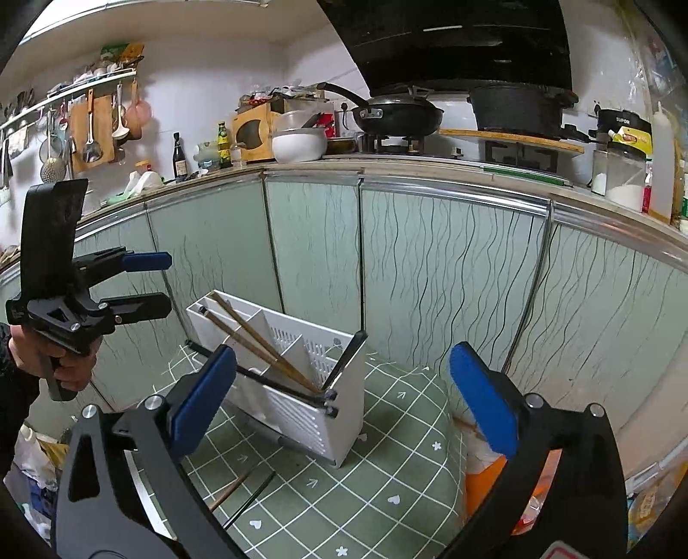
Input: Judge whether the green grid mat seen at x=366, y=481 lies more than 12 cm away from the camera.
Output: Yes.
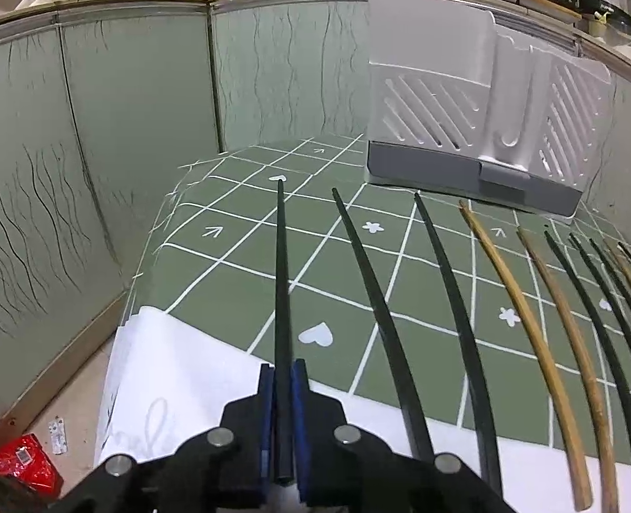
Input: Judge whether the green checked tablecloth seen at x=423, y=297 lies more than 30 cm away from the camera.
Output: No.
